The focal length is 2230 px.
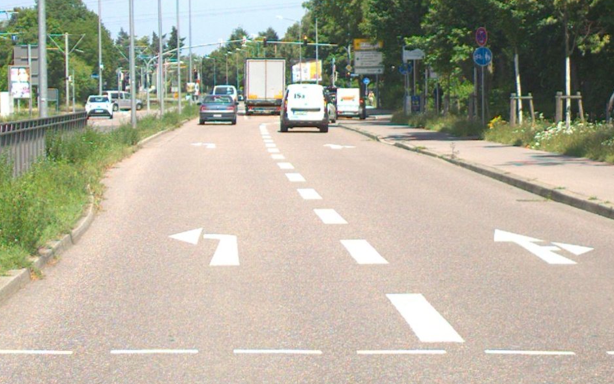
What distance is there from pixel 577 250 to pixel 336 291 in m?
4.88

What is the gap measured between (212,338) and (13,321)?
1.61 meters

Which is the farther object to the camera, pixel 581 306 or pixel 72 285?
pixel 72 285

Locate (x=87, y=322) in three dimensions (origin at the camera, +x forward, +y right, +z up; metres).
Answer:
(14.45, -1.42, -0.84)

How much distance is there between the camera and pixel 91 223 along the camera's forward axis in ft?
74.8

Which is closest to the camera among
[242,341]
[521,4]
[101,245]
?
[242,341]

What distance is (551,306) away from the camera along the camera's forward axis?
15.6 meters

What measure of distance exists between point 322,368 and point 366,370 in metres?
0.24

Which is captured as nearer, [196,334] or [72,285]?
[196,334]

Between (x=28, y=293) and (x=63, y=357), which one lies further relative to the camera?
(x=28, y=293)

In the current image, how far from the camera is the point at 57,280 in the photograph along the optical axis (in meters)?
17.5

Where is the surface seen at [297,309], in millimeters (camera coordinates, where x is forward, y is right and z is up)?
(15301, -65, -798)

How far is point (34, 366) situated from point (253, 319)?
2.70 metres

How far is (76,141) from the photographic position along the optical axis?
37601 millimetres

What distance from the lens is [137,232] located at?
23.5 meters

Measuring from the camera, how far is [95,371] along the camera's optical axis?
1193cm

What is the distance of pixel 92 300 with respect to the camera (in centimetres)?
1588

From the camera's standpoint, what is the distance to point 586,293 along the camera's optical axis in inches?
654

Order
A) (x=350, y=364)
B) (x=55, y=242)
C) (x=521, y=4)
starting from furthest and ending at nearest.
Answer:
(x=521, y=4) → (x=55, y=242) → (x=350, y=364)

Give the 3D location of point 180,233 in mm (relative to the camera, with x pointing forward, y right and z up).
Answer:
(23504, -1334, -428)

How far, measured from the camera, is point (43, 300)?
626 inches

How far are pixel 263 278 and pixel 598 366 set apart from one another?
234 inches

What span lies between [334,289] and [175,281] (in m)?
1.44
